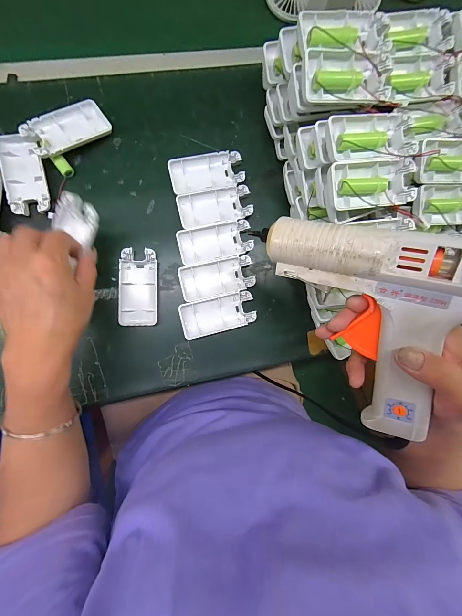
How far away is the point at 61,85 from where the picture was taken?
1.116ft

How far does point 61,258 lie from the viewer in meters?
0.23

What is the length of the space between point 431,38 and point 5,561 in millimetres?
653

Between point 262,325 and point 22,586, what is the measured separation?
312 mm

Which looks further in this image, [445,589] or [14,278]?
[14,278]

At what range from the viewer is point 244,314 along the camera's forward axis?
35.5 centimetres

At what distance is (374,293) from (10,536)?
0.38 metres

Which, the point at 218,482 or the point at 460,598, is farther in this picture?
the point at 218,482

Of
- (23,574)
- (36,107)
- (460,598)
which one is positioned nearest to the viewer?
(460,598)

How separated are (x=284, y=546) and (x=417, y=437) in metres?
0.13

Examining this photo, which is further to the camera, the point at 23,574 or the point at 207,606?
the point at 23,574

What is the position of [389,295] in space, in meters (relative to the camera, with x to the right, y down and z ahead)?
(0.114, -0.009, 0.196)

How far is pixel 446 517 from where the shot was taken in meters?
0.20

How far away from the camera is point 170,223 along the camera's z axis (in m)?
0.35

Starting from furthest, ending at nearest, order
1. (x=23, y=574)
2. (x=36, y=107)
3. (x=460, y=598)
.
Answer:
1. (x=36, y=107)
2. (x=23, y=574)
3. (x=460, y=598)

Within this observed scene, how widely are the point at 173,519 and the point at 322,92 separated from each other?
393 millimetres

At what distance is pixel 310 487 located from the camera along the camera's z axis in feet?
0.70

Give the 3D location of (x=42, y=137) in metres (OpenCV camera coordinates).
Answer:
(-0.223, -0.202, 0.322)

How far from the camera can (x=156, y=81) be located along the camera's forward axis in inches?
13.90

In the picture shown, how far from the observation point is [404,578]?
0.16m

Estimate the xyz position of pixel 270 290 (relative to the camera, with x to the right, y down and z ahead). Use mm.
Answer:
(53, -24, 365)

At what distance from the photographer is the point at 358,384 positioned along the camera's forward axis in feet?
0.74

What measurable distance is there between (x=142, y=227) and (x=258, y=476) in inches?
11.99
